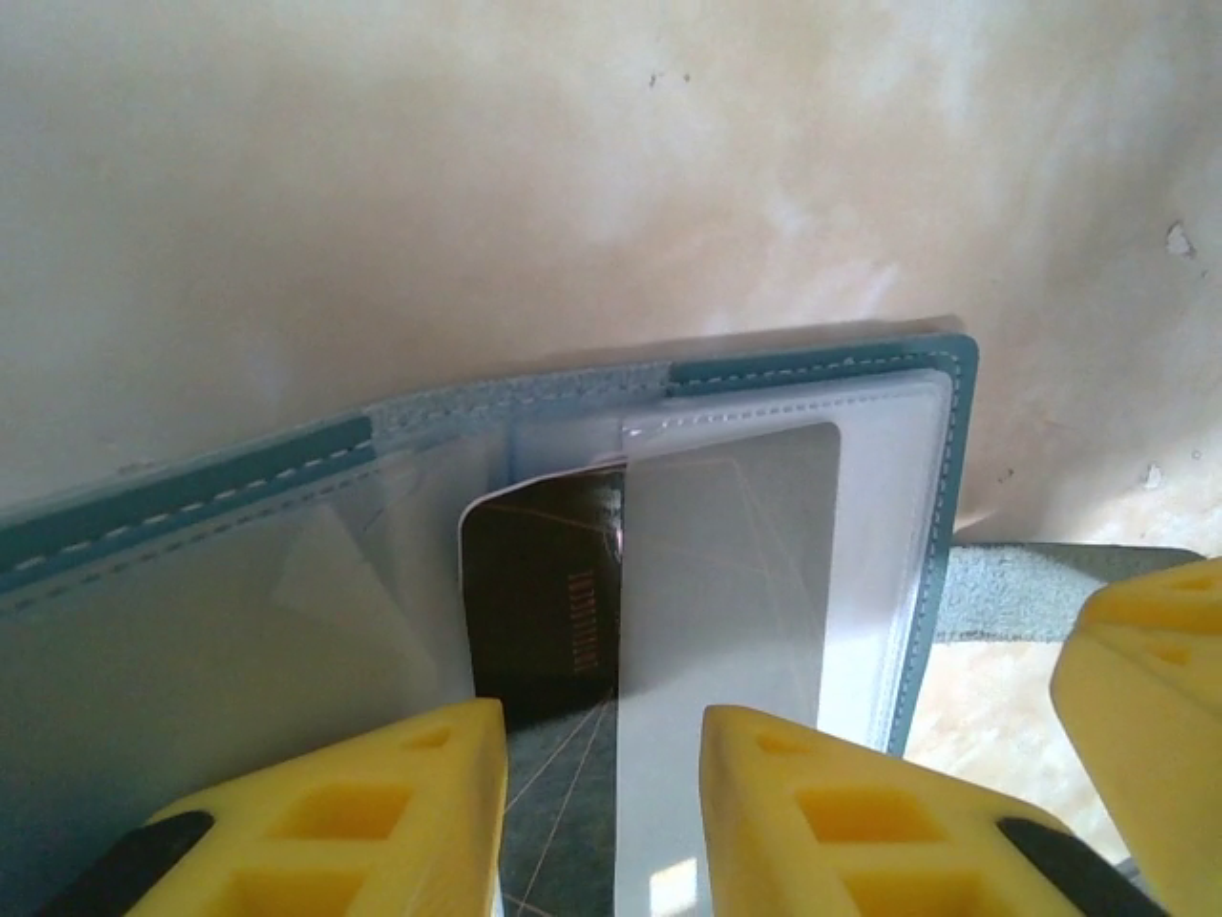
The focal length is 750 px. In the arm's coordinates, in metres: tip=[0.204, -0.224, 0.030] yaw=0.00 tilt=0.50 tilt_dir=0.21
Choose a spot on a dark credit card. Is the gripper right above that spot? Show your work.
Dark credit card: pixel (545, 612)
Going straight down, the gripper lands at: (579, 707)
Offset right in the image: about -0.004 m
Offset up in the image: about 0.015 m
Image right, in the arm's axes = (cos(yaw), sin(yaw)) = (cos(0.00), sin(0.00)) = (1.000, 0.000)
Image up, in the arm's axes = (-sin(yaw), cos(yaw)) = (0.000, 1.000)
Move = offset right * image right + offset up * image up = -0.004 * (1.000, 0.000) + 0.015 * (0.000, 1.000) = (-0.004, 0.015) m
Target = tip + move = (0.204, -0.224) + (-0.004, 0.015) = (0.200, -0.209) m
Length of the move = sqrt((-0.004)^2 + 0.015^2) = 0.016 m
Lined up (within 0.02 m)? 0.016 < 0.02, so yes
